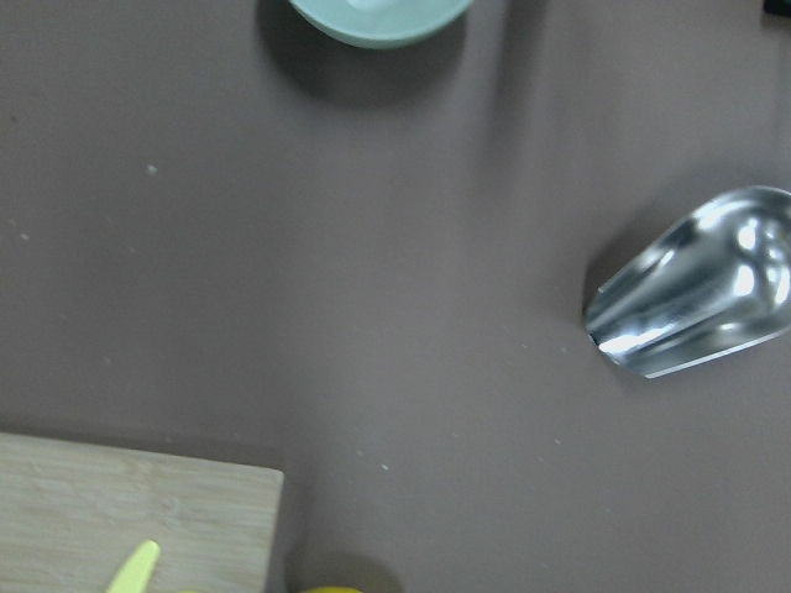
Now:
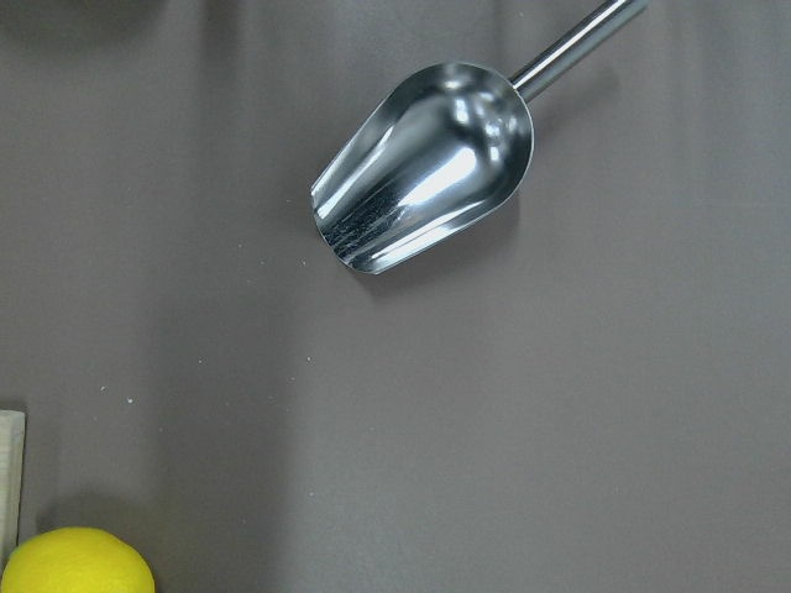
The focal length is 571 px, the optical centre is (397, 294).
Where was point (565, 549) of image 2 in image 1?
out of view
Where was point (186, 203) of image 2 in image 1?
[459, 282]
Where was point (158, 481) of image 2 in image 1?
[409, 547]
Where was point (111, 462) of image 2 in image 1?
[366, 527]
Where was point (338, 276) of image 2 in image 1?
[594, 365]
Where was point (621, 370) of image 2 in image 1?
out of view
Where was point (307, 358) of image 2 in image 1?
[559, 444]
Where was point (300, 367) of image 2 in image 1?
[552, 452]
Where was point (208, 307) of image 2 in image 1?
[471, 386]
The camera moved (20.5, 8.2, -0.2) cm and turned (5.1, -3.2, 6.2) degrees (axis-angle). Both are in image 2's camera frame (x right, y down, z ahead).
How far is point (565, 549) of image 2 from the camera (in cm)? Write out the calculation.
Same point in image 1: out of view, so can't triangulate
Depth by eye ~ 37.4 cm
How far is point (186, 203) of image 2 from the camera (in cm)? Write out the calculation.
Same point in image 1: (459, 282)
Lens distortion: small
With the camera's turn undone = (459, 282) rotated by (-5.1, 3.2, -6.2) degrees = (493, 324)
Disparity in x = 493 - 186 = 307 px
Pixels from centre = 493 - 397 = 96 px
Depth = (focal length * move right - pixels from centre * move ahead) / disparity = (571 * 20.5 - 96 * (-0.2)) / 307 = (11705.5 - (-19.2)) / 307 = 11724.7 / 307 = 38.2 cm
